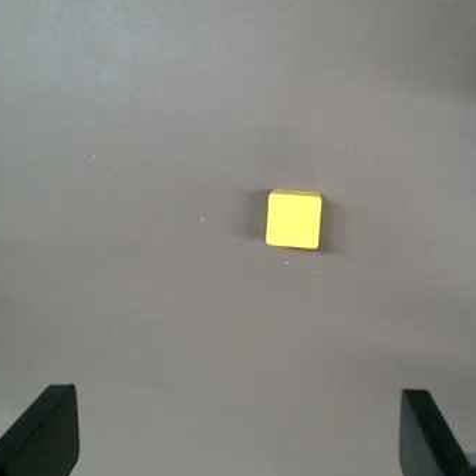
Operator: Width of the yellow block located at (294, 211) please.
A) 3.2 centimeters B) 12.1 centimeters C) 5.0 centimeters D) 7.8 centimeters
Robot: C
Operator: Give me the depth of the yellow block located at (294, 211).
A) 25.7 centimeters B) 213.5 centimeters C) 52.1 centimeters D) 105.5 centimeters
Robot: C
